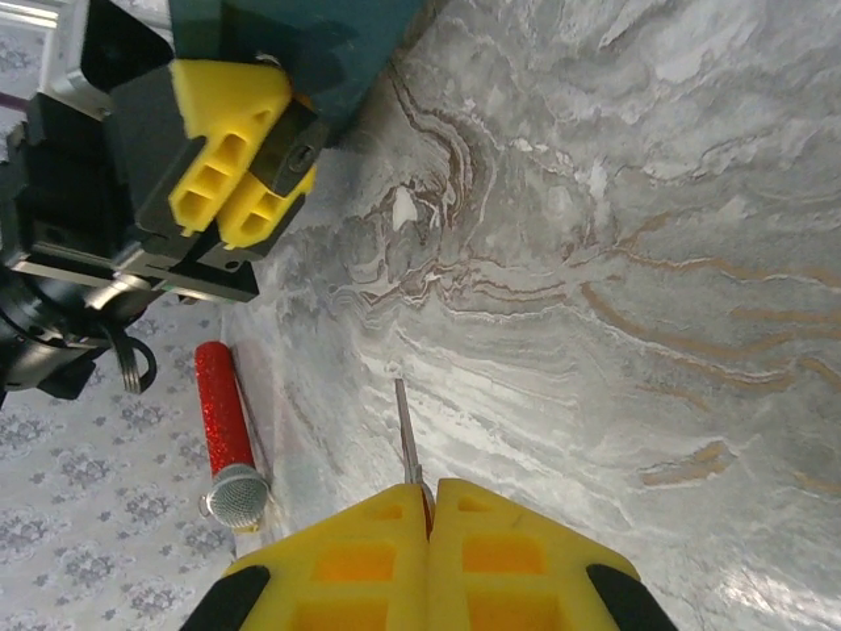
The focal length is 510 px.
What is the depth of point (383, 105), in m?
0.23
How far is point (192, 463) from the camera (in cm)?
68.1
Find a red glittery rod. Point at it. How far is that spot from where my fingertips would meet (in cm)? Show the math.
Where the fingertips would meet: pixel (428, 510), depth: about 9.3 cm
Red glittery rod: pixel (229, 447), depth: about 48.0 cm
Forward = object depth - fingertip depth = 48.0 - 9.3 = 38.7 cm
Right of the fingertips: about -18.2 cm
Down from the fingertips: about 8.8 cm
Distance = sqrt(forward^2 + right^2 + down^2) = sqrt(38.7^2 + (-18.2)^2 + 8.8^2) = 43.7 cm
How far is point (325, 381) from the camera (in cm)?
31.7
